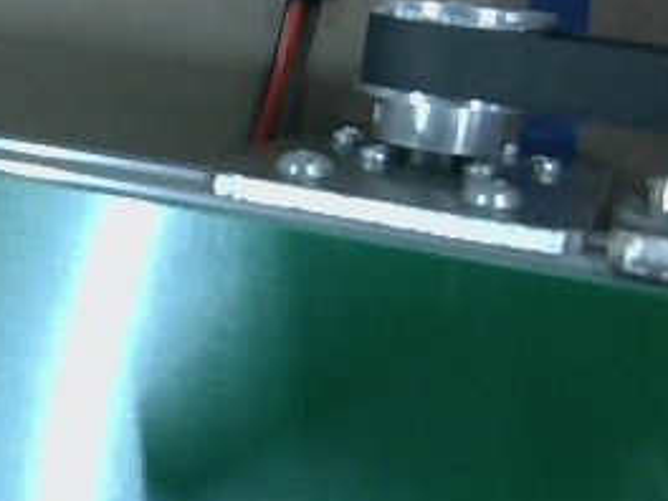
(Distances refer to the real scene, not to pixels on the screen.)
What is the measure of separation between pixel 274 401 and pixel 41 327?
0.035m

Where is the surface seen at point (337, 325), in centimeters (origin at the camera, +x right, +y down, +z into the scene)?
(0.0, 1.0, 15.2)

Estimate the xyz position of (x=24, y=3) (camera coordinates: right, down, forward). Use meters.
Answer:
(-0.062, -0.050, 0.228)

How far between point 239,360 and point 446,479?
0.100 ft

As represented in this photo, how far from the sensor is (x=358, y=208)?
5.94 inches

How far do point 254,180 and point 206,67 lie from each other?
7.5 cm

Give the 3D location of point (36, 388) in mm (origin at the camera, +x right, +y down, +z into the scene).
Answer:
(-43, 20, 165)

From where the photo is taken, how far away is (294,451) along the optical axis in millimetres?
157

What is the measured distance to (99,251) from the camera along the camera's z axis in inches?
6.22

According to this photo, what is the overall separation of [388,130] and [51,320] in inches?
2.24

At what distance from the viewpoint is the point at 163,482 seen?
0.162 m

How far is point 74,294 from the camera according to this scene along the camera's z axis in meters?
0.160

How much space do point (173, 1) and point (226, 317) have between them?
0.089m

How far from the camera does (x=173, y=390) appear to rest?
6.27 inches

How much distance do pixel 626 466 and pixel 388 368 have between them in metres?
0.030

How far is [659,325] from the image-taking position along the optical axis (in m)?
0.142

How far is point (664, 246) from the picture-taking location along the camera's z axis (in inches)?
5.49

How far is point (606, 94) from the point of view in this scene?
156mm
